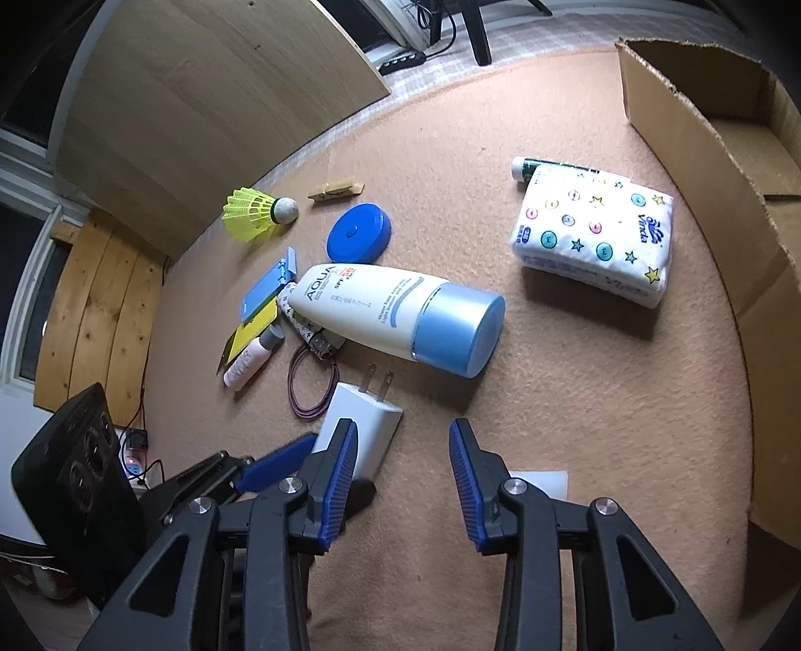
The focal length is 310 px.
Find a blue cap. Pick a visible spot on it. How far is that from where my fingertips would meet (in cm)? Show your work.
Where the fingertips would meet: pixel (404, 432), depth: about 12.9 cm
Blue cap: pixel (460, 324), depth: about 12.9 cm
Ahead = object depth - fingertip depth = 12.9 - 12.9 = 0.0 cm
Right of the fingertips: about 2.4 cm
Down from the fingertips: about -4.6 cm
Straight-line distance = sqrt(ahead^2 + right^2 + down^2) = sqrt(0.0^2 + 2.4^2 + (-4.6)^2) = 5.2 cm
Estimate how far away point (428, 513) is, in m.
0.144
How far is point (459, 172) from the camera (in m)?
0.185
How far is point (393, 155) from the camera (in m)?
0.225
